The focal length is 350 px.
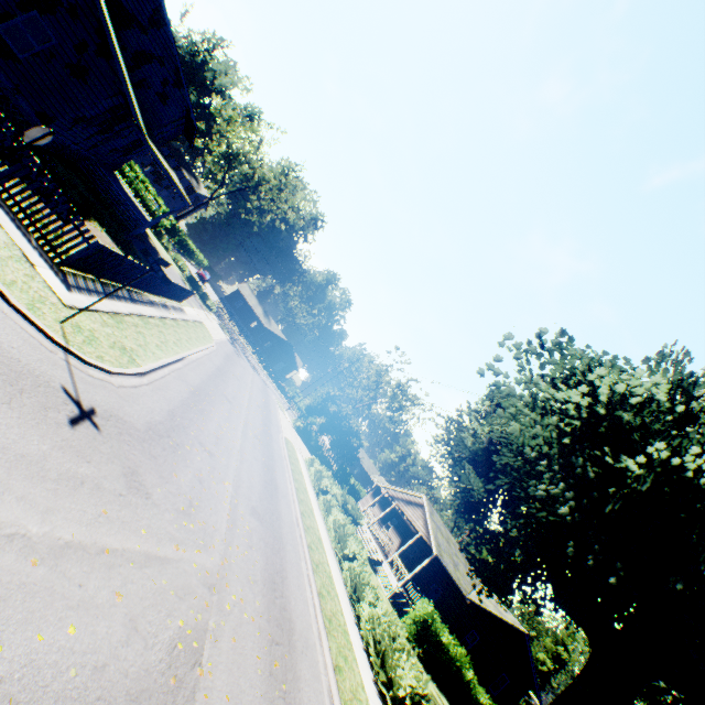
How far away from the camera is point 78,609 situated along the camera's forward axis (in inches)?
160

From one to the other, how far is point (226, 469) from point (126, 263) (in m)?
7.87

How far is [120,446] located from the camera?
272 inches

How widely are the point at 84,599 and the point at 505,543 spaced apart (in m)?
17.8

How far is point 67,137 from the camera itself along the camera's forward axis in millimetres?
17250

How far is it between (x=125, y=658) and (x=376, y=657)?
35.8 feet

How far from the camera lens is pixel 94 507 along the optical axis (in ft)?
17.3

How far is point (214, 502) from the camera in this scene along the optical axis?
912cm

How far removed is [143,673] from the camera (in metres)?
4.30

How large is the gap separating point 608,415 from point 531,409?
13.3 ft

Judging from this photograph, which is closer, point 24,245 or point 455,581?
point 24,245

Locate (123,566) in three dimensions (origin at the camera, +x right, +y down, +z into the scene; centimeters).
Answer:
(-329, 308, 507)

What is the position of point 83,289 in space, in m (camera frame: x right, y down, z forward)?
(-7.68, -1.81, 10.05)

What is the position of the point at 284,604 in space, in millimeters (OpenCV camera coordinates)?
(-1755, 6521, 9133)

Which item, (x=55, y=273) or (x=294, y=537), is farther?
(x=294, y=537)

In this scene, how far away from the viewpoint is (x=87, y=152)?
70.9 ft

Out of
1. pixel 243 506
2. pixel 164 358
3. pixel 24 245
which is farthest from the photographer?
pixel 164 358

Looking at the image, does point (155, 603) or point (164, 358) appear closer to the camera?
point (155, 603)

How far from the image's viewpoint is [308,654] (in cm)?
858

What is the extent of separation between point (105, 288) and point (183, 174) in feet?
236

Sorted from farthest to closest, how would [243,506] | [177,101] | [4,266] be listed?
[177,101]
[243,506]
[4,266]

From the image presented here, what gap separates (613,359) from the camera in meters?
14.8

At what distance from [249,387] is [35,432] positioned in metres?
24.3
